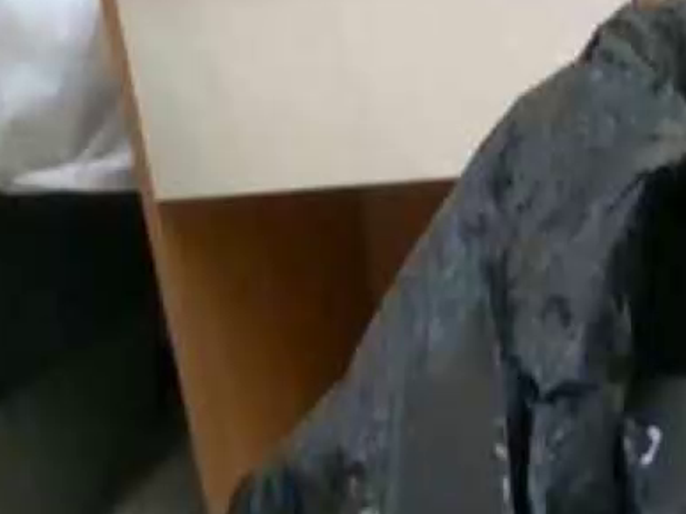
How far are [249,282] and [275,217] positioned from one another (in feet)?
0.20

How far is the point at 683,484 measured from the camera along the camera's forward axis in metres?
0.10

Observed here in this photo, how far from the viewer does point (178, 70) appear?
66.4 cm

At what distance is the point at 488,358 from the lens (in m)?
0.11

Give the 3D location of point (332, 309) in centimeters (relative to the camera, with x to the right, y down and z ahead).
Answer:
(-0.9, 4.2, 91.2)

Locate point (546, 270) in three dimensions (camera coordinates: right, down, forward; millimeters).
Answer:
(28, 1, 118)

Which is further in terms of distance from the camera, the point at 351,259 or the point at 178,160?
the point at 351,259

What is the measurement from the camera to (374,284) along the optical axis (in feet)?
3.23

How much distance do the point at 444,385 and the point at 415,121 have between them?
0.48 meters

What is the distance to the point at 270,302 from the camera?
0.82 m

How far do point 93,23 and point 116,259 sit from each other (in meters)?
0.17

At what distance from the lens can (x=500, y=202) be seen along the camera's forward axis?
0.436 ft

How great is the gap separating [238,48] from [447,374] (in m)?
0.54

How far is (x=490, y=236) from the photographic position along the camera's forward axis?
0.13 meters

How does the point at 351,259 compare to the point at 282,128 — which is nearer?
the point at 282,128

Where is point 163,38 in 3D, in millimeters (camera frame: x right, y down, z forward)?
(-126, -117, 663)

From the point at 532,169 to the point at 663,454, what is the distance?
0.04 metres

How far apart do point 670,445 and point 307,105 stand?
530mm

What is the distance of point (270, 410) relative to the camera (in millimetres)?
816

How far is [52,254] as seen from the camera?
2.459ft
